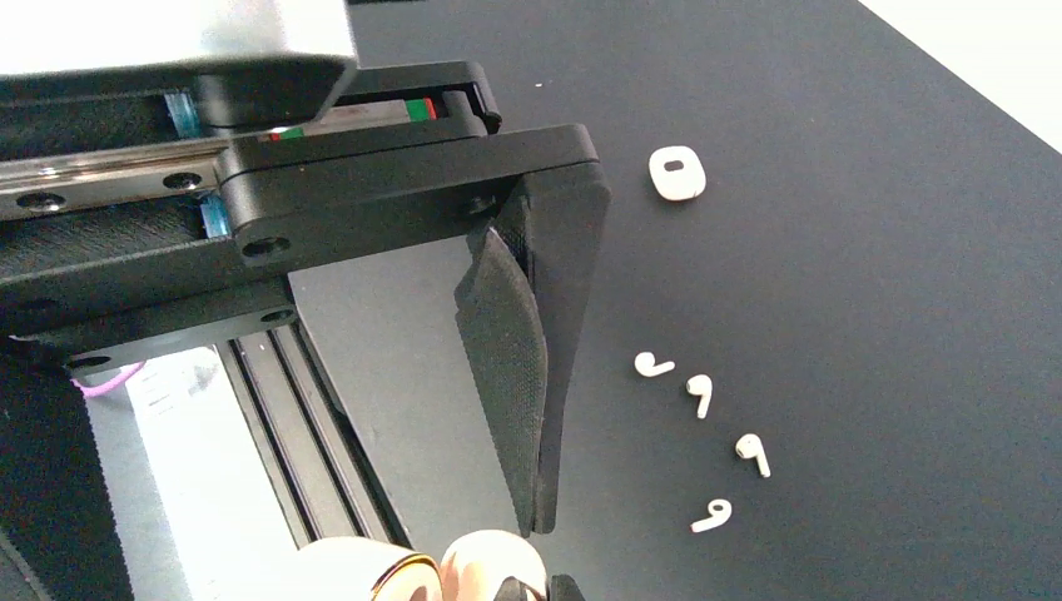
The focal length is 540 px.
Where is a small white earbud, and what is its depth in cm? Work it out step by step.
Position in the image: (720, 510)
Edge pixels: (697, 532), (728, 501)
Apparent span = √((728 - 697)² + (532 - 501)²) = 44 px
Actual span ≈ 3.1 cm
Distance from the camera = focal length × actual span / apparent span = 540 × 3.1 / 44 = 38.0 cm
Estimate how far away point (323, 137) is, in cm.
9.0
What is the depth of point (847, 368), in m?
0.431
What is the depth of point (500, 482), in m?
0.392
